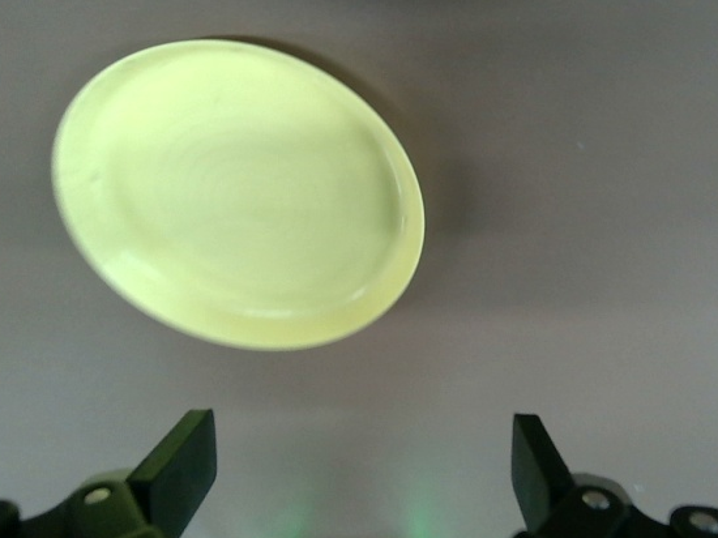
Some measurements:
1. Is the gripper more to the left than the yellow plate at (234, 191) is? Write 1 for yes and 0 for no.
0
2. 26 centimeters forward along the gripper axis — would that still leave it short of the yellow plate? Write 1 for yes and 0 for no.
0
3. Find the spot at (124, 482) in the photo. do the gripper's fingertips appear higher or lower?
higher
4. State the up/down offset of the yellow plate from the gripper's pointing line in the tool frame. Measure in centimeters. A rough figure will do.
up: 7
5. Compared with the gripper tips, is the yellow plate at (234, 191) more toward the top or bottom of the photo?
top
